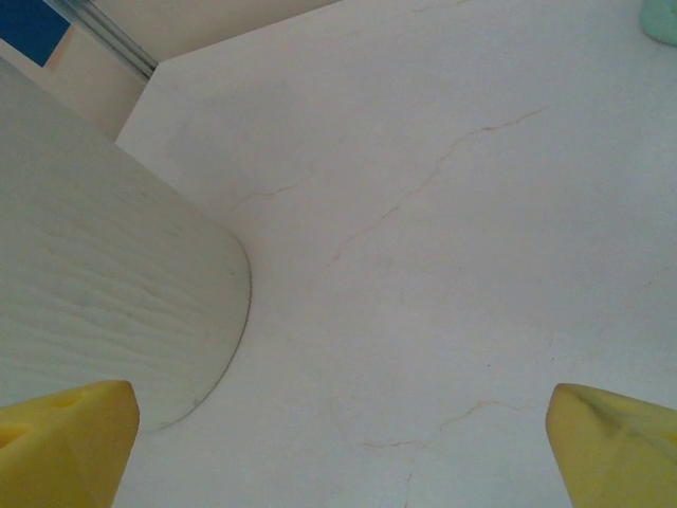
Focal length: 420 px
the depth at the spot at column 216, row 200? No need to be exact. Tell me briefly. Looks like 487 mm.
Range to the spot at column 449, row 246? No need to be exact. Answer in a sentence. It's about 307 mm away.
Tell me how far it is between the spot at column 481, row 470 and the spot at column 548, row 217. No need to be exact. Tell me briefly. Around 165 mm, point to point.
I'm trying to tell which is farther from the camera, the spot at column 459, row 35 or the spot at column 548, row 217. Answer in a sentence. The spot at column 459, row 35 lies farther out.
